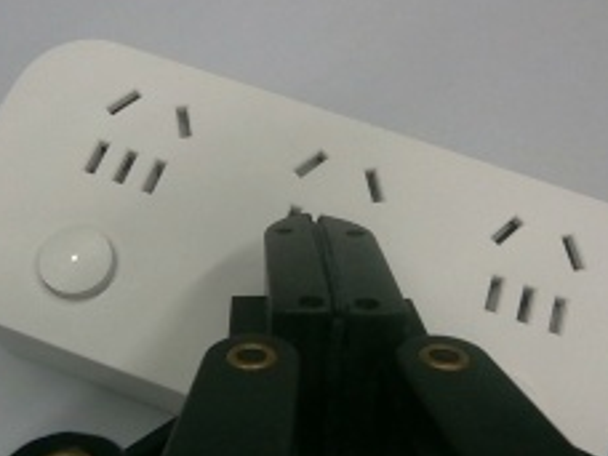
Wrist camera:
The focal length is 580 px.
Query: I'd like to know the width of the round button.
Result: 1.4cm.
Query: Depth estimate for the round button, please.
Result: 11.1cm.
